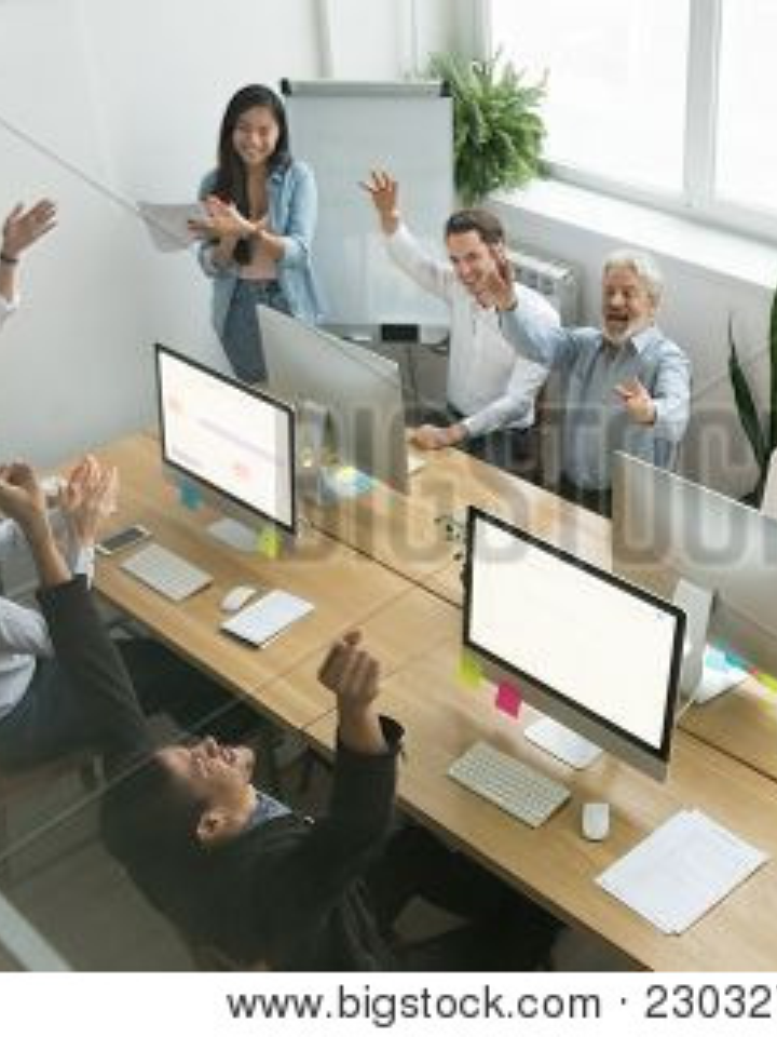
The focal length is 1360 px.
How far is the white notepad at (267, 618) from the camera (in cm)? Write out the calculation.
Opposite edges: (220, 628), (313, 605)
Real size ~ 19.6 cm
Size in the image = sqrt((313 - 220)**2 + (628 - 605)**2) = 96 px
Distance from the camera = focal length * real size / size in the image = 1360 * 19.6 / 96 = 277.7 cm
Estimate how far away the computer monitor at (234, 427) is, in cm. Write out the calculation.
Opposite edges: (153, 345), (294, 532)
Real size ~ 49.6 cm
Size in the image = sqrt((294 - 153)**2 + (532 - 345)**2) = 234 px
Distance from the camera = focal length * real size / size in the image = 1360 * 49.6 / 234 = 288.3 cm
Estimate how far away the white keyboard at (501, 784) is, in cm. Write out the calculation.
Opposite edges: (461, 754), (557, 812)
Real size ~ 19.3 cm
Size in the image = sqrt((557 - 461)**2 + (812 - 754)**2) = 112 px
Distance from the camera = focal length * real size / size in the image = 1360 * 19.3 / 112 = 234.4 cm
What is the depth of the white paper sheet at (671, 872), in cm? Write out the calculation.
Opposite edges: (634, 913), (731, 831)
Real size ~ 20.5 cm
Size in the image = sqrt((731 - 634)**2 + (913 - 831)**2) = 127 px
Distance from the camera = focal length * real size / size in the image = 1360 * 20.5 / 127 = 219.5 cm
